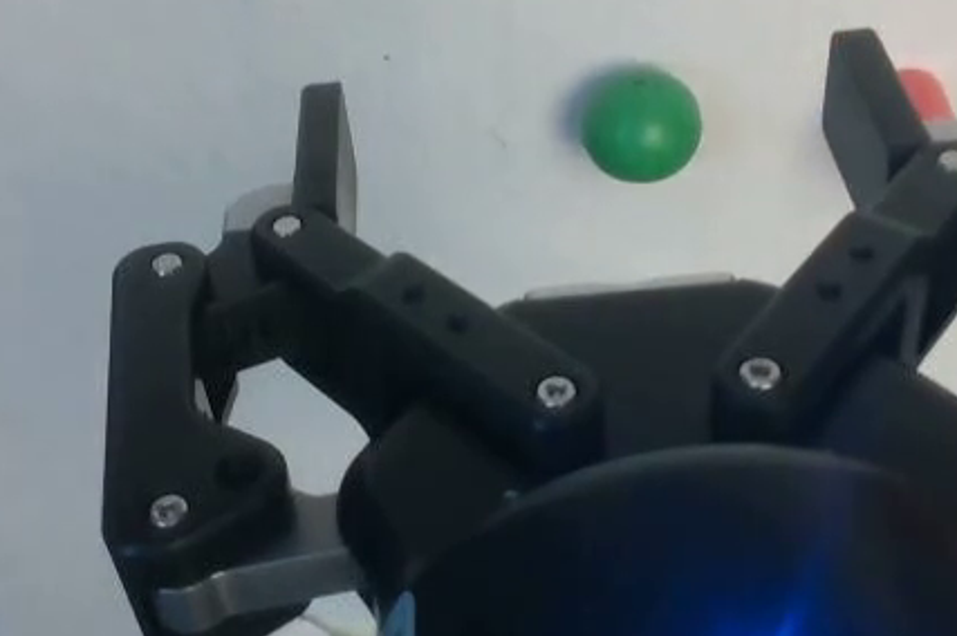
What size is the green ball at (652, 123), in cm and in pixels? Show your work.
True size ≈ 4.2 cm
Edges: (583, 123), (700, 123)
Apparent size = 700 − 583 = 117 px
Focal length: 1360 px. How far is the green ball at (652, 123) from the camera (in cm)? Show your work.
Distance = focal length × true size ÷ apparent size = 1360 × 4.2 ÷ 117 = 48.8 cm
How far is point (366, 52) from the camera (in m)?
0.524
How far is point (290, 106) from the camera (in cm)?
54.3
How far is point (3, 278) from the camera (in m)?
0.614
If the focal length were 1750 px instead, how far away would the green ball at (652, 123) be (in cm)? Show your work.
Distance = focal length × true size ÷ apparent size = 1750 × 4.2 ÷ 117 = 62.8 cm
